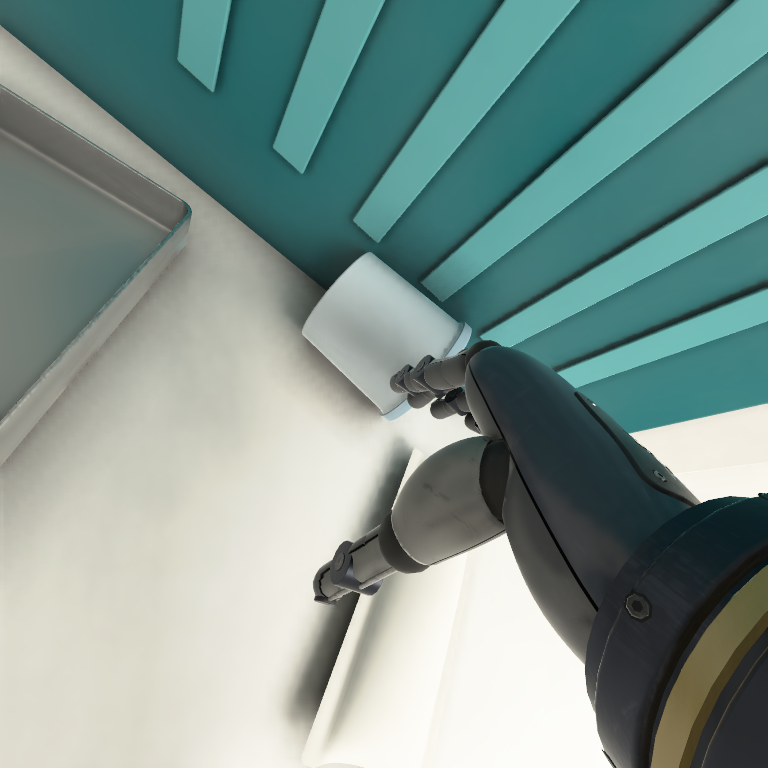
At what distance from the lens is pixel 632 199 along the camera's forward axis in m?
0.219

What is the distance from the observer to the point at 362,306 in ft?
0.866

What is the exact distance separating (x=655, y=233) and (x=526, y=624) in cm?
37.4

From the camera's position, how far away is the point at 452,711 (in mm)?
283

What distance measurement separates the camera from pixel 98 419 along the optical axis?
0.220 meters

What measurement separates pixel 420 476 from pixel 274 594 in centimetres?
19.9

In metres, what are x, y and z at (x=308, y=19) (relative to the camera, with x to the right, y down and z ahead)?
(-0.045, -0.218, 0.207)

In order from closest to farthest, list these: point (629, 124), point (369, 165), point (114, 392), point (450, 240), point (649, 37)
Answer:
1. point (649, 37)
2. point (629, 124)
3. point (114, 392)
4. point (369, 165)
5. point (450, 240)

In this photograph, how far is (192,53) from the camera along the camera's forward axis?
0.236 metres

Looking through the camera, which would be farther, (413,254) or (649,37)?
(413,254)

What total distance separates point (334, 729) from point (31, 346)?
11.80 inches

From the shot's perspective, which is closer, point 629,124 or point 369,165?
point 629,124

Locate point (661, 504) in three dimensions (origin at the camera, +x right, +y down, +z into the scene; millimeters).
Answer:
(56, 24, 70)

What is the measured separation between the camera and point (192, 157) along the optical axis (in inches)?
11.87

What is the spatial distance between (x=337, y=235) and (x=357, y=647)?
0.324 m

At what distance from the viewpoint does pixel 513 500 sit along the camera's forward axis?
0.274 feet

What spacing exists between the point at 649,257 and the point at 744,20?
11.3cm

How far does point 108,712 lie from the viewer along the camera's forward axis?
0.591 feet

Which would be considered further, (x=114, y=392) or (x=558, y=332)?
(x=558, y=332)

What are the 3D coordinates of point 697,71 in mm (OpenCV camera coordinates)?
(152, -151, 168)

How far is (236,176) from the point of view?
0.987 ft

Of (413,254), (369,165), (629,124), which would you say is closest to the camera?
(629,124)

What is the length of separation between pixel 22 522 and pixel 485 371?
25.2 cm
